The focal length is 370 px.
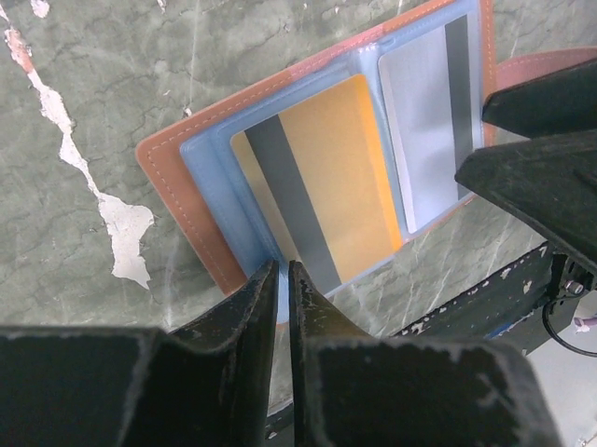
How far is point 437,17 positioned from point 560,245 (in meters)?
0.100

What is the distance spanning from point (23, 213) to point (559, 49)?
25.5 cm

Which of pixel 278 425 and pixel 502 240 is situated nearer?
pixel 278 425

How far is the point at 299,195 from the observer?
0.139 meters

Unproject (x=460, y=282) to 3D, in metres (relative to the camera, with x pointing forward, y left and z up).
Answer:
(0.237, -0.106, -0.037)

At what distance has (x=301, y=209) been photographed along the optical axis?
14.2cm

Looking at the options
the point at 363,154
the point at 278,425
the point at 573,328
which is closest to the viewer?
the point at 363,154

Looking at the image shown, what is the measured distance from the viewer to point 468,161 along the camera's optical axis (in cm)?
12.9

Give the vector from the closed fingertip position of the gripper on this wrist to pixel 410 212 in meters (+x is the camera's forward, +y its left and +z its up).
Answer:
(0.024, -0.053, 0.025)

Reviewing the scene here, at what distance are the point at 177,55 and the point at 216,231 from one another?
60 mm

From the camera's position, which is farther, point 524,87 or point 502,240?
point 502,240

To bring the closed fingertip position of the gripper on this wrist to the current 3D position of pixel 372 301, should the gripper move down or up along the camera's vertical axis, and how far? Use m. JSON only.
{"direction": "down", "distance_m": 0.023}

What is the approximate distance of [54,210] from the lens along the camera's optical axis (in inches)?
4.48

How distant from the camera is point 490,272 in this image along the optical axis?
25.0cm

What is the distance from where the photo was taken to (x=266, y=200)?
134 mm

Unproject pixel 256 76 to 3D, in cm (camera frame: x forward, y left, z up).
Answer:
(12.6, 1.4, 5.2)

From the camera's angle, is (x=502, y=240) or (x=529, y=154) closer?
(x=529, y=154)

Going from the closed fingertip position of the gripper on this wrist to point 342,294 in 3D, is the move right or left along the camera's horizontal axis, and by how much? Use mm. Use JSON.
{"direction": "right", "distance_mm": 22}

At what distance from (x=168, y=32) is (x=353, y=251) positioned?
4.29 inches

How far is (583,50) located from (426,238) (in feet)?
0.451

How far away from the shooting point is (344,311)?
196 mm

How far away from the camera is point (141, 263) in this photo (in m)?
0.133

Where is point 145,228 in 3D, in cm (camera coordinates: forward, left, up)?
(12.9, 5.4, -0.1)

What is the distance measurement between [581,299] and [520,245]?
0.147 m

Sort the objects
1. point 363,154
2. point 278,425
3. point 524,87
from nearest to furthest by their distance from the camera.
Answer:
point 363,154
point 524,87
point 278,425

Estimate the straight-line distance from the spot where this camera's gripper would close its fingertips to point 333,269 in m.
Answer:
0.020

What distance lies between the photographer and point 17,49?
0.095m
